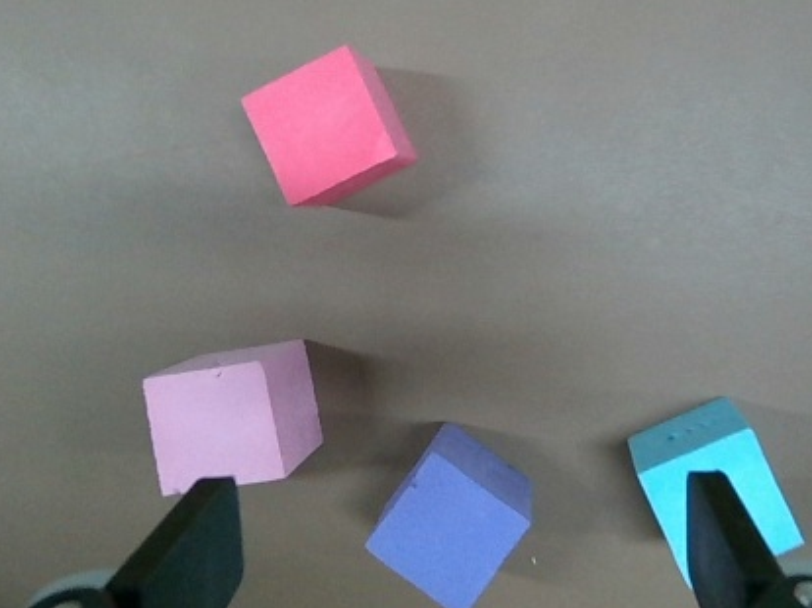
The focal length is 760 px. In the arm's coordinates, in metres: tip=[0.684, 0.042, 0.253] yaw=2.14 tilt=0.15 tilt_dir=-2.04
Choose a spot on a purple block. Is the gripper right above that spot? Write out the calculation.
Purple block: pixel (456, 518)
Where the gripper would land: (526, 320)
Gap right in the image ≈ -0.033 m
Gap up in the image ≈ -0.086 m
Image right, in the arm's axes = (cos(yaw), sin(yaw)) = (cos(2.14), sin(2.14)) = (-0.539, 0.842)
Image up, in the arm's axes = (-sin(yaw), cos(yaw)) = (-0.842, -0.539)
Move = gap right · image right + gap up · image up = -0.033 · (-0.539, 0.842) + (-0.086) · (-0.842, -0.539) = (0.090, 0.019) m
Target = tip + move = (0.684, 0.042) + (0.090, 0.019) = (0.774, 0.061) m
Distance to move = √(0.090² + 0.019²) = 0.092 m
Lined up (within 0.02 m)? 0.092 ≥ 0.02, so no
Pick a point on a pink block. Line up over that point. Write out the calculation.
Pink block: pixel (232, 414)
Where the gripper would land: (526, 320)
Gap right in the image ≈ -0.141 m
Gap up in the image ≈ -0.037 m
Image right, in the arm's axes = (cos(yaw), sin(yaw)) = (cos(2.14), sin(2.14)) = (-0.539, 0.842)
Image up, in the arm's axes = (-sin(yaw), cos(yaw)) = (-0.842, -0.539)
Move = gap right · image right + gap up · image up = -0.141 · (-0.539, 0.842) + (-0.037) · (-0.842, -0.539) = (0.107, -0.099) m
Target = tip + move = (0.684, 0.042) + (0.107, -0.099) = (0.791, -0.057) m
Distance to move = √(0.107² + (-0.099)²) = 0.146 m
Lined up already (within 0.02 m)? 0.146 ≥ 0.02, so no
